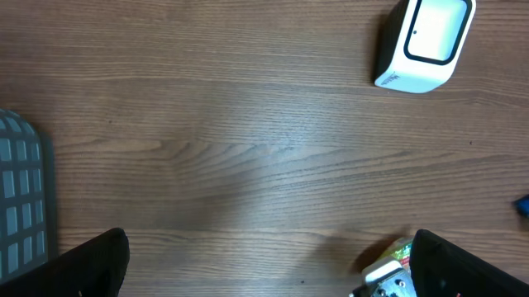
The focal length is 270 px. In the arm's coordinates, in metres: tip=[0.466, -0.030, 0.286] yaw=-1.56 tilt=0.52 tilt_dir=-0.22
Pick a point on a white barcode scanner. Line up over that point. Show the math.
White barcode scanner: at (426, 25)
Where the gripper would land: (239, 182)
Offset right in the picture: about 0.232 m
Offset up in the picture: about 0.205 m
Picture right, in the arm's axes = (cos(yaw), sin(yaw)) = (cos(-1.56), sin(-1.56)) = (0.011, -1.000)
Picture up, in the arm's axes = (-sin(yaw), cos(yaw)) = (1.000, 0.011)
Move = offset right * picture right + offset up * picture up = 0.232 * (0.011, -1.000) + 0.205 * (1.000, 0.011) = (0.208, -0.230) m
Goal = tip + move = (0.466, -0.030) + (0.208, -0.230) = (0.674, -0.260) m
Length of the move = sqrt(0.208^2 + (-0.230)^2) = 0.310 m
Already lined up (within 0.02 m)? 0.310 >= 0.02, so no
